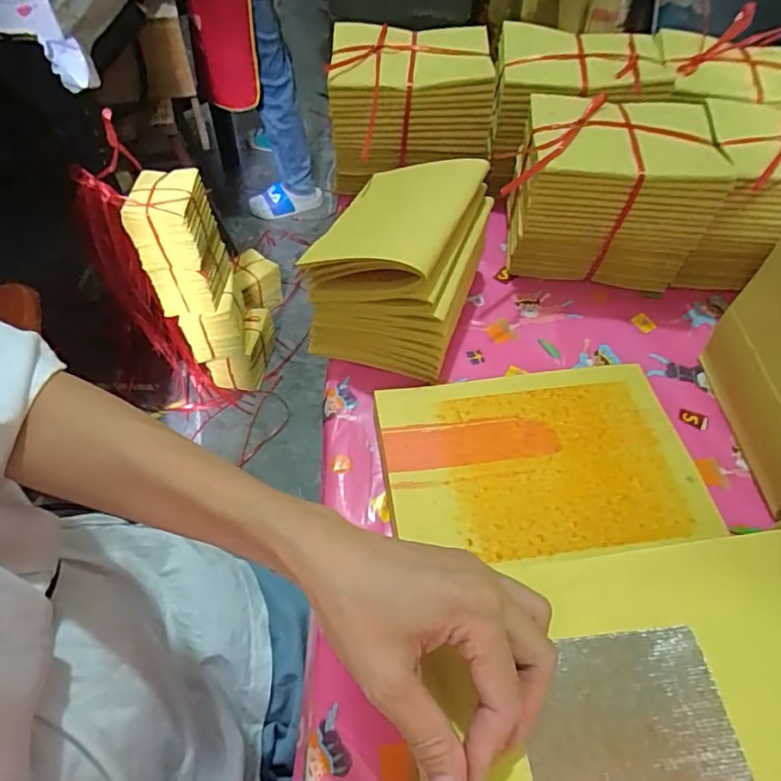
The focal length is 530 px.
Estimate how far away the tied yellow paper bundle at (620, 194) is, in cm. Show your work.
Endpoints: (510, 194), (728, 192)
Actual size ≈ 21.3 cm
Apparent size = sqrt((728 - 510)^2 + (194 - 192)^2) = 218 px
Depth = focal length * actual size / apparent size = 530 * 21.3 / 218 = 51.8 cm
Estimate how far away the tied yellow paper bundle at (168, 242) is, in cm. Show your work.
Endpoints: (151, 170), (202, 313)
Actual size ≈ 32.4 cm
Apparent size = sqrt((202 - 151)^2 + (313 - 170)^2) = 152 px
Depth = focal length * actual size / apparent size = 530 * 32.4 / 152 = 113.0 cm
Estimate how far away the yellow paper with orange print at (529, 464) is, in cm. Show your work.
Endpoints: (386, 492), (691, 457)
Actual size ≈ 23.7 cm
Apparent size = sqrt((691 - 386)^2 + (492 - 457)^2) = 307 px
Depth = focal length * actual size / apparent size = 530 * 23.7 / 307 = 40.9 cm
